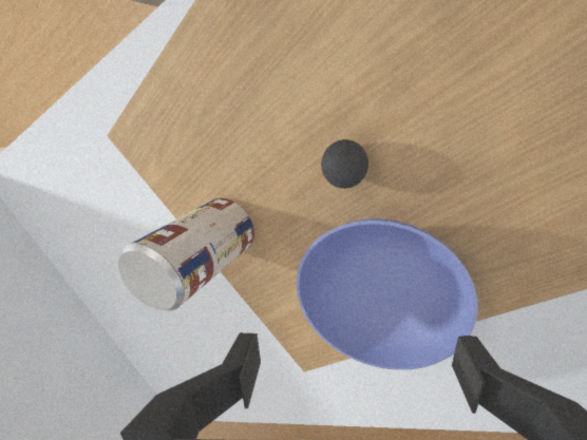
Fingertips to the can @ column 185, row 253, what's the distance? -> ~189 mm
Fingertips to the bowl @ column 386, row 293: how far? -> ~207 mm
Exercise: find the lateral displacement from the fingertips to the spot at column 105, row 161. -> Left: 287 mm
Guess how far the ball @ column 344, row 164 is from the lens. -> ~250 mm
